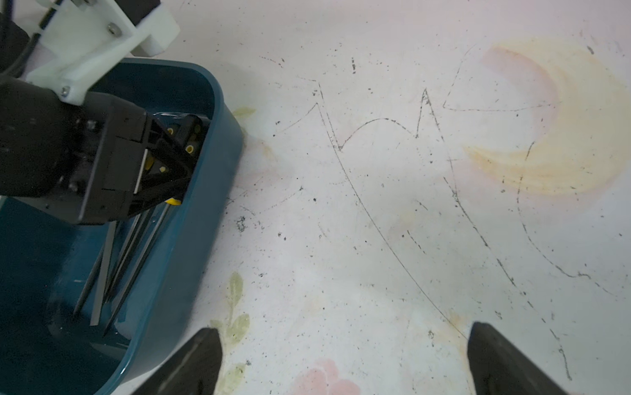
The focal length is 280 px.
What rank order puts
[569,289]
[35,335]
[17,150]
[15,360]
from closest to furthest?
[17,150] < [569,289] < [15,360] < [35,335]

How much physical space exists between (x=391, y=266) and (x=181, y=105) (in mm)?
252

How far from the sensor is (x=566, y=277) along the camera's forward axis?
0.650ft

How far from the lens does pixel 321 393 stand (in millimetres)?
220

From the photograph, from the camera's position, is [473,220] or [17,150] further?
[473,220]

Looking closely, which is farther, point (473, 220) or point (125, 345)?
point (125, 345)

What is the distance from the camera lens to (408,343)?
0.213 metres

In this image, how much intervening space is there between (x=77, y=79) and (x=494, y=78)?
0.317m

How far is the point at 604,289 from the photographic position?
191mm

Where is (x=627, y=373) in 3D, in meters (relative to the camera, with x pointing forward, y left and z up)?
(0.177, -0.207, -0.109)

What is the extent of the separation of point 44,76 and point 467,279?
299 millimetres

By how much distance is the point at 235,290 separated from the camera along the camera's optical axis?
0.256 meters

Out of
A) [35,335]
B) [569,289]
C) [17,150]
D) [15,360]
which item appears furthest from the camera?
[35,335]

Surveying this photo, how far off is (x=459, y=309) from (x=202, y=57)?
361mm

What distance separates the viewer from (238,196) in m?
0.280

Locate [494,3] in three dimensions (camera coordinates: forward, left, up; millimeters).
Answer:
(273, -190, 192)

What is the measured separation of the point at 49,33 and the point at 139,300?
19.8 centimetres

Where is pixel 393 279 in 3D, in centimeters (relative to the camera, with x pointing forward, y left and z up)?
(22.7, -6.4, -6.0)

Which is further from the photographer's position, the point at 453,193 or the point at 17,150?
the point at 453,193

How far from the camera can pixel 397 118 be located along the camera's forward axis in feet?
0.864

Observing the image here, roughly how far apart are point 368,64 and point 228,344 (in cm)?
27.5

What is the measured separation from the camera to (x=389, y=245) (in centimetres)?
23.5

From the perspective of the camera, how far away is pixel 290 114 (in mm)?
292
